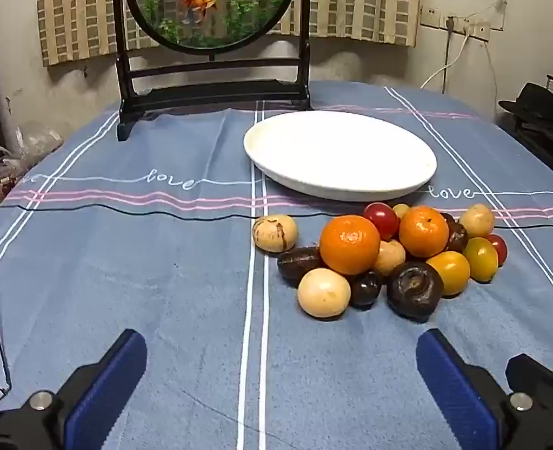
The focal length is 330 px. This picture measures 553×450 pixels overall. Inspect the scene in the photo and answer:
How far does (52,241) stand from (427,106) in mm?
720

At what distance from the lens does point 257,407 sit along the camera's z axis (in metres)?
0.19

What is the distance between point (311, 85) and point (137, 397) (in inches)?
28.82

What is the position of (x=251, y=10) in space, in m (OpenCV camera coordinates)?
(-0.047, -0.387, 0.510)

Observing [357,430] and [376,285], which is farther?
[376,285]

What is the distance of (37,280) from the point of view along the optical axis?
263 mm

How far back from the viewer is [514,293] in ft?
0.83

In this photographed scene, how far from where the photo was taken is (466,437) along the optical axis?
6.5 centimetres

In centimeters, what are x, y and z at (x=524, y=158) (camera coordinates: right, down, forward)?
(46.0, -12.8, 48.3)

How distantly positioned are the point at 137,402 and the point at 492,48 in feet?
5.39

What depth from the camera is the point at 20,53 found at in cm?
101.3

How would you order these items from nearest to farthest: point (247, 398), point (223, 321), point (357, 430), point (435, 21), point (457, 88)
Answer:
point (357, 430) → point (247, 398) → point (223, 321) → point (435, 21) → point (457, 88)

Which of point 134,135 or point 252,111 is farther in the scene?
point 252,111

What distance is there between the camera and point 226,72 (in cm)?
119.1

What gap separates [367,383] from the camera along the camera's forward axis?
198mm

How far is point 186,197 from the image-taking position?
0.38 metres

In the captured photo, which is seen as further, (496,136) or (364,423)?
(496,136)

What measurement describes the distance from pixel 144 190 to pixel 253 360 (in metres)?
0.26

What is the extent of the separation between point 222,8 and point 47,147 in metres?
0.92

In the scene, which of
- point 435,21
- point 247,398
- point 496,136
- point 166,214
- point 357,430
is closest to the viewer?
point 357,430

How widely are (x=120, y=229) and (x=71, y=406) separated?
29.2cm

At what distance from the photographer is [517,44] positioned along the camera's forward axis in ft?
3.41

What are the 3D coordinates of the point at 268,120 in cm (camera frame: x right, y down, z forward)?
(-1.3, -16.0, 49.2)
